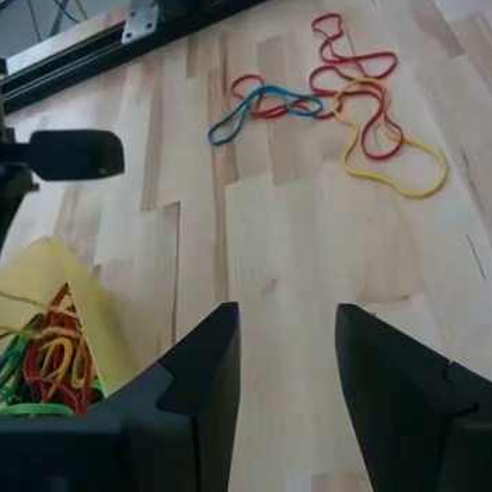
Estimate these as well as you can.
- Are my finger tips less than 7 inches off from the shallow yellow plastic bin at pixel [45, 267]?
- No
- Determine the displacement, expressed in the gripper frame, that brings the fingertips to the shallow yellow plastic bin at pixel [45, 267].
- Left by 6.7 inches; down by 3.3 inches; forward by 9.1 inches
